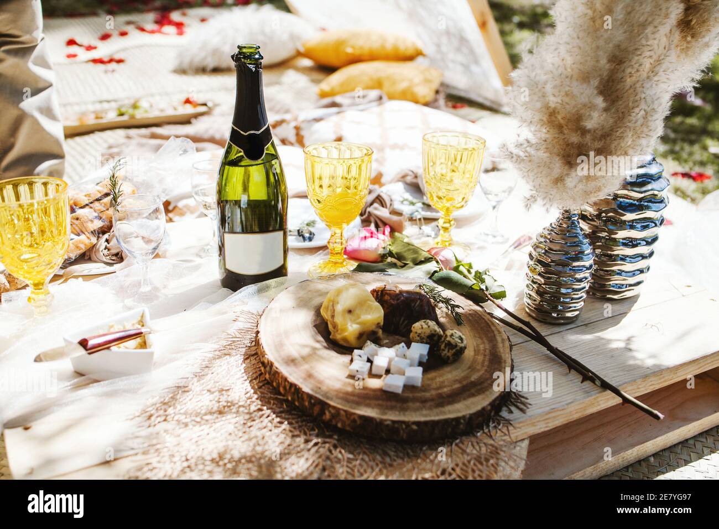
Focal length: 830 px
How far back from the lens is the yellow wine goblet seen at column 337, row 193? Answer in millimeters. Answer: Close to 1074 millimeters.
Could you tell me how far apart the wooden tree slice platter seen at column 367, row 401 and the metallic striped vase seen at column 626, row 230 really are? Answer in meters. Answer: It comes to 0.439 meters.
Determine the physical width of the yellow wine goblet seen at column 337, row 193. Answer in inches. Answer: 3.0 inches
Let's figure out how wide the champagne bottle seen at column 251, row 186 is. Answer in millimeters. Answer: Around 88 millimeters across.
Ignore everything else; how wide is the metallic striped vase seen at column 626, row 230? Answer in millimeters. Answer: 99 millimeters
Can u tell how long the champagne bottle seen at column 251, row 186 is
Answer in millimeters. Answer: Somewhere around 305 millimeters.
